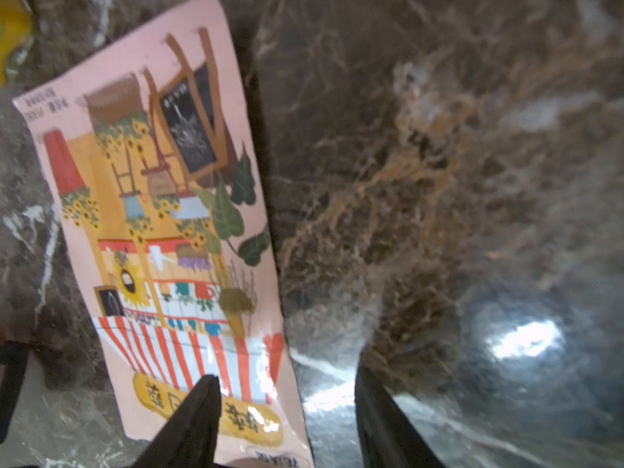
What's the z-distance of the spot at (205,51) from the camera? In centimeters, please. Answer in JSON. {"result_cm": 7.8}
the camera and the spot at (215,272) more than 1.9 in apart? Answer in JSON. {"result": true}
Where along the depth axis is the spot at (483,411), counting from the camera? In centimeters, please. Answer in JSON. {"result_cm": 8.9}
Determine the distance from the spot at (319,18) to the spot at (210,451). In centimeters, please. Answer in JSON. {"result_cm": 12.1}
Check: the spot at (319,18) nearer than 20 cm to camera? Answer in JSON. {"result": true}
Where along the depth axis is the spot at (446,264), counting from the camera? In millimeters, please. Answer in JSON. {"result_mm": 80}
